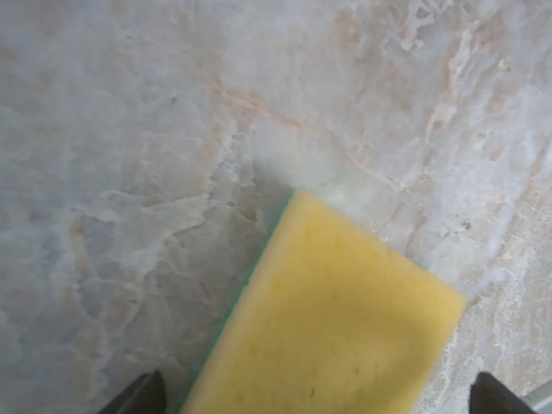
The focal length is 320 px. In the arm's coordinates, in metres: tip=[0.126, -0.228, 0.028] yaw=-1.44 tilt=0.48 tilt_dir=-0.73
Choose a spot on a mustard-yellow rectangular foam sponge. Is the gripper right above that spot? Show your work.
Mustard-yellow rectangular foam sponge: pixel (302, 398)
Spot straight below the gripper: (316, 386)
Gap right in the picture ≈ -0.007 m
Gap up in the picture ≈ 0.002 m
Picture right, in the arm's axes = (cos(yaw), sin(yaw)) = (cos(-1.44), sin(-1.44)) = (0.130, -0.991)
Picture up, in the arm's axes = (-sin(yaw), cos(yaw)) = (0.991, 0.130)
Move = gap right × picture right + gap up × picture up = -0.007 × (0.130, -0.991) + 0.002 × (0.991, 0.130) = (0.001, 0.007) m
Target = tip + move = (0.126, -0.228) + (0.001, 0.007) = (0.127, -0.221) m
Distance to move = √(0.001² + 0.007²) = 0.007 m
Lined up (within 0.02 m)? 0.007 < 0.02, so yes
